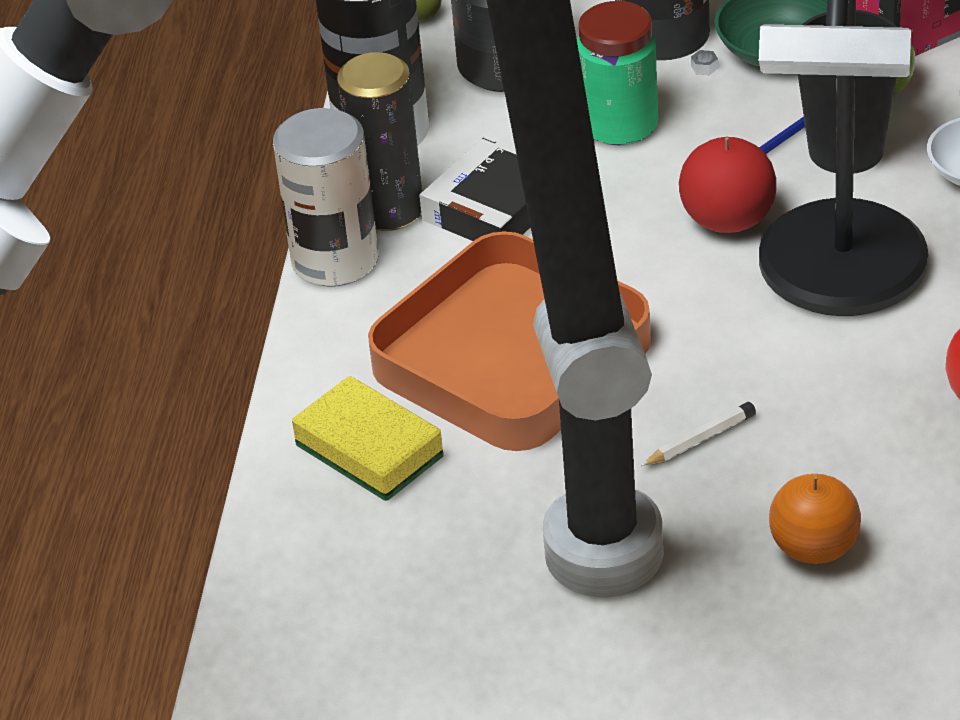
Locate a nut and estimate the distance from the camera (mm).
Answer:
(704, 62), 2282 mm

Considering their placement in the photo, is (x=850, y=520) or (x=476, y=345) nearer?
(x=850, y=520)

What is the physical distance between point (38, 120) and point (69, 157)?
6.037ft

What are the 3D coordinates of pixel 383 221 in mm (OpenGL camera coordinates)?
(-73, 105, -2160)

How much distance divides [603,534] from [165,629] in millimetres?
1048

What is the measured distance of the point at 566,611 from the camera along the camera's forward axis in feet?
6.132

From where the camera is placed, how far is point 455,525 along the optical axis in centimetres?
193.4

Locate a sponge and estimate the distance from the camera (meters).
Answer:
(368,438), 1.965 meters

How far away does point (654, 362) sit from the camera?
2041 millimetres

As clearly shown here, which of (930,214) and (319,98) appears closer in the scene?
(930,214)

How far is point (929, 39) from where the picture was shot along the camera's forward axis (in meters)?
2.282

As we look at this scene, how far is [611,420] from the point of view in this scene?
1790mm

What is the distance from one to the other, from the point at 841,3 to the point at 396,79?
0.451 m

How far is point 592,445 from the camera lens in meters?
1.802

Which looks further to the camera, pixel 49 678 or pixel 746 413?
pixel 49 678

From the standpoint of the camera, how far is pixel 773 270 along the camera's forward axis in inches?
81.84

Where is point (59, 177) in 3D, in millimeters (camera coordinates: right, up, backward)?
(-494, 214, -3363)

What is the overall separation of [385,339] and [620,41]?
30.1 cm

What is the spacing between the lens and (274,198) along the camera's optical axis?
3305 mm
